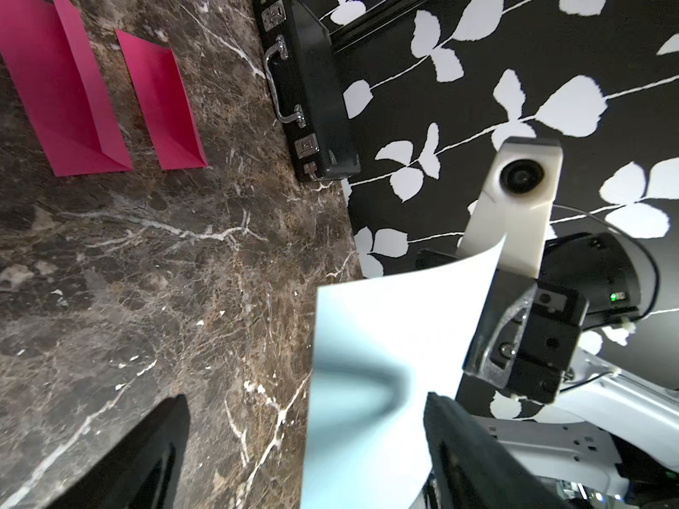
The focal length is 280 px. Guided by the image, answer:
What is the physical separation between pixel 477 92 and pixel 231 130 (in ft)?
1.82

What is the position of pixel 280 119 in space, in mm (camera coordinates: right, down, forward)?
(-99, -207, 455)

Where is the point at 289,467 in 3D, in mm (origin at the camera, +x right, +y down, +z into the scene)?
(-62, 237, 341)

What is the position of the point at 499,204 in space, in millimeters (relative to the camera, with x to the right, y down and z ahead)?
(91, -27, 176)

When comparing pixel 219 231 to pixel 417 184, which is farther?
pixel 417 184

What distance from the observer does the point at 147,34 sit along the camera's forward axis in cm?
25.2

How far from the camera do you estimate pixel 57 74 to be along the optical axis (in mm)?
177

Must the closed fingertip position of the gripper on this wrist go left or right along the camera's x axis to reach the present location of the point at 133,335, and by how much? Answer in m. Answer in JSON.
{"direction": "left", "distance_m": 0.145}

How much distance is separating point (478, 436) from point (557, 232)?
0.70m

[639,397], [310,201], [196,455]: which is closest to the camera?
[196,455]

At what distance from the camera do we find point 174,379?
22.6 cm

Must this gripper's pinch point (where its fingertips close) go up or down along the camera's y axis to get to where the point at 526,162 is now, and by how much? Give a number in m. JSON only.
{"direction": "up", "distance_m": 0.095}

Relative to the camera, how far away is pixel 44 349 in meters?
0.15

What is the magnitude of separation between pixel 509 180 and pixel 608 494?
0.39 meters

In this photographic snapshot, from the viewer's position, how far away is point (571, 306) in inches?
7.16

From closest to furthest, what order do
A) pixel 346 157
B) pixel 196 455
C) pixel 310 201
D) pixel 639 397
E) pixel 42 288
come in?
pixel 42 288 → pixel 196 455 → pixel 639 397 → pixel 310 201 → pixel 346 157

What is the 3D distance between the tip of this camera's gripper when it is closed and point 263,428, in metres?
0.27

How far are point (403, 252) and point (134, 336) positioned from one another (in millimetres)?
648

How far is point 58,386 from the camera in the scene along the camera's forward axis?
15.6 cm

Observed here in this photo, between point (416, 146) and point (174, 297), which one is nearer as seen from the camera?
point (174, 297)

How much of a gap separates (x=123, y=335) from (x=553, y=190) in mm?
288

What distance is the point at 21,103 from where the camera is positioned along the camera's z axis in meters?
0.16

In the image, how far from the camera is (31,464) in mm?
141

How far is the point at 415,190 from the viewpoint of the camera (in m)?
0.73

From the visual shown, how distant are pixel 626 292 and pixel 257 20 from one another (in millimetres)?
552

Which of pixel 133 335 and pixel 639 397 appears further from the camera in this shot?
pixel 639 397

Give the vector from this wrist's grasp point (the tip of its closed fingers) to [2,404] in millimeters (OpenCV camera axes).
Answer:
(-168, 27, 38)
